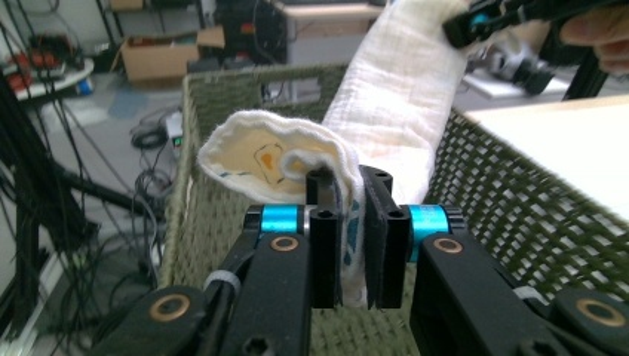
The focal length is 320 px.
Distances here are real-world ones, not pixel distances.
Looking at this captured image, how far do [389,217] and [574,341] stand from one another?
4.0 centimetres

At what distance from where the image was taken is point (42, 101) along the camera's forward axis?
214.0 cm

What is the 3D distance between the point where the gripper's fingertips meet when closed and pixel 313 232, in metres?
0.035

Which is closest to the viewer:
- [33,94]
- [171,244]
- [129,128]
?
[171,244]

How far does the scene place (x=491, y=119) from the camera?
1.866 ft

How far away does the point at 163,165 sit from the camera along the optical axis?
5.270ft

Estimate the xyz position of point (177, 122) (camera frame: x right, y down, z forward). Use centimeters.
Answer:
(-69.3, -28.1, 161.8)

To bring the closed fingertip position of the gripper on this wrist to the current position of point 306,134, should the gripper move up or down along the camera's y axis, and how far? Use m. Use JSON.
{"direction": "up", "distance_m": 0.023}

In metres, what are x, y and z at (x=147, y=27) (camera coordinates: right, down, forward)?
(-1.368, -1.233, 2.614)

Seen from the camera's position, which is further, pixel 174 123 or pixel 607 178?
pixel 174 123

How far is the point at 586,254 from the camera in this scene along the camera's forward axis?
0.203 metres

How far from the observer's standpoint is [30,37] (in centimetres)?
221.9

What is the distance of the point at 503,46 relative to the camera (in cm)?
240.9

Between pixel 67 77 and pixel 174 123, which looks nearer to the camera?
pixel 174 123

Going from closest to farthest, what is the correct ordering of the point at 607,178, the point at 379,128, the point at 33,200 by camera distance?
the point at 379,128, the point at 607,178, the point at 33,200

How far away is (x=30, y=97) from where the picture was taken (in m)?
1.989

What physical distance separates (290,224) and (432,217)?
0.036 m

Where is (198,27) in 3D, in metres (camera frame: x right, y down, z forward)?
(-0.978, -1.262, 2.682)

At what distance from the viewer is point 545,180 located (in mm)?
226

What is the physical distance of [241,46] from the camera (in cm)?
259.6

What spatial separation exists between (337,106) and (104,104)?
244.6 cm

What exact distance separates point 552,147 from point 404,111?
0.403 m

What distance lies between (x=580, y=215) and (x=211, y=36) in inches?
105.34

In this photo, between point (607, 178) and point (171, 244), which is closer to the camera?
point (171, 244)

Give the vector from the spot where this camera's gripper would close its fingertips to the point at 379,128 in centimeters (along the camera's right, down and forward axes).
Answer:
(3.4, -4.1, 10.6)

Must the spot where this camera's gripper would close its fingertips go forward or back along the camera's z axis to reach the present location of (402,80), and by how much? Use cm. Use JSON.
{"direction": "forward", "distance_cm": 12.7}

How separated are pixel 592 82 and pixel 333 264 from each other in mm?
1728
